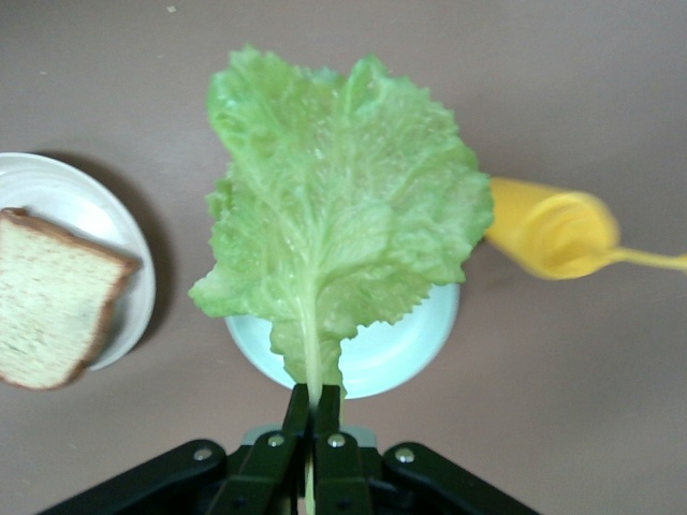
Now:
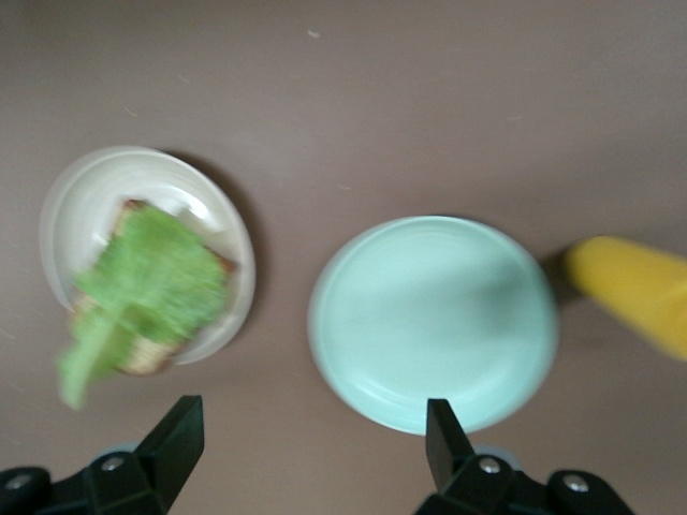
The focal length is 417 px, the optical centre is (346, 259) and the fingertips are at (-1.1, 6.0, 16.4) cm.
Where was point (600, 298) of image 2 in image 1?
[492, 236]
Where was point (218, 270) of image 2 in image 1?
[115, 268]
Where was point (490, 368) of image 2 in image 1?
[402, 334]
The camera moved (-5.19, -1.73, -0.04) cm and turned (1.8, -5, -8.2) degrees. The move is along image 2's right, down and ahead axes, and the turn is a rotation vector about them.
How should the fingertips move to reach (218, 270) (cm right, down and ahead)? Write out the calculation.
Same point in image 1: (115, 268)
Lens distortion: small
Without the rotation = (115, 268) rotated by (-1.8, 5, 8.2) degrees = (160, 251)
Parallax in x = 160 - 218 = -58 px
Pixels from centre = 160 - 346 = -186 px
Depth = (focal length * move right - pixels from centre * move ahead) / parallax = (417 * (-5.19) - (-186) * (-0.04)) / (-58) = (-2164.23 - 7.44) / (-58) = -2171.67 / (-58) = 37.4 cm
Right of the camera = (x - centre x) * depth / focal length = (218 - 346) * 37.4 / 417 = -11.5 cm
Down from the camera = (y - centre y) * depth / focal length = (270 - 259) * 37.4 / 417 = 1.0 cm
From the fingertips = (right, down, depth) - fingertips = (-11.5, 1.0, 37.4) - (-1.1, 6.0, 16.4) = (-10.4, -5.0, 21.0) cm
Between the fingers? no
